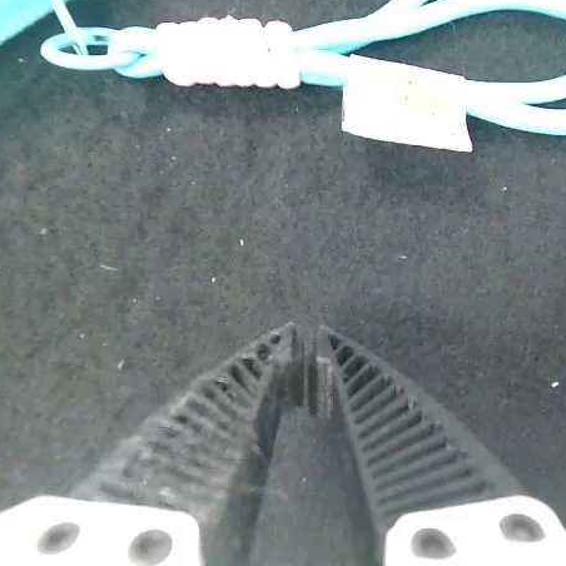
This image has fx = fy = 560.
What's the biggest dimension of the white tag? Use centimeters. Approximately 3.4 cm.
